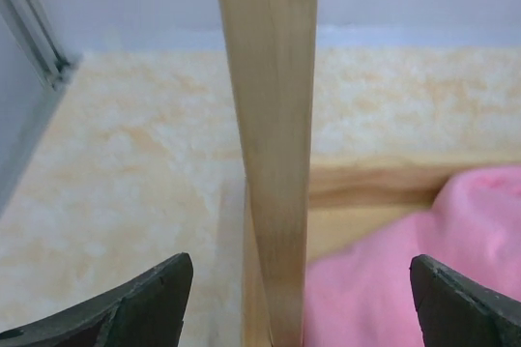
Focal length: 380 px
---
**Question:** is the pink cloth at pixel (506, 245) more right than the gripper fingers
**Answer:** Yes

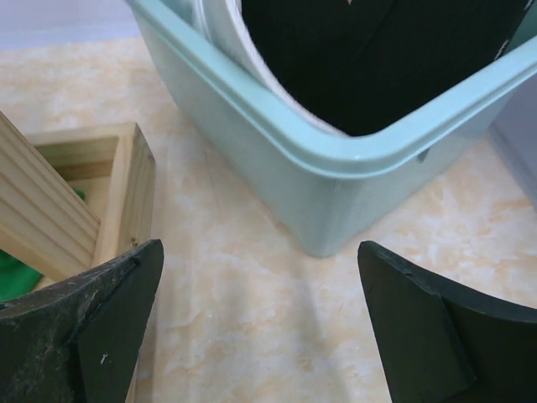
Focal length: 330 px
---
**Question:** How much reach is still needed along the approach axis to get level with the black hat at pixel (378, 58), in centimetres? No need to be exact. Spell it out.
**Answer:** Thirteen centimetres

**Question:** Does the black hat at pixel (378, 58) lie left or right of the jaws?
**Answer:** Right

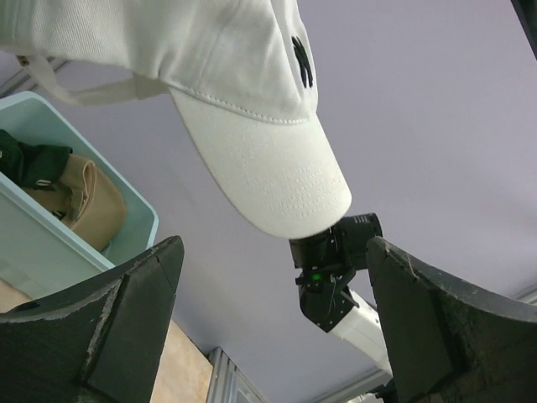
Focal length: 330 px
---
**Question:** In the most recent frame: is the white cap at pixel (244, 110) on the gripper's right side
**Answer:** No

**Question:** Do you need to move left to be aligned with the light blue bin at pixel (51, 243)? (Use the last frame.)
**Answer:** Yes

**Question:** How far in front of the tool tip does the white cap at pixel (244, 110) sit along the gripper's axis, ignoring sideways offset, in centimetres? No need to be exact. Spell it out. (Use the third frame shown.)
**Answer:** Ten centimetres

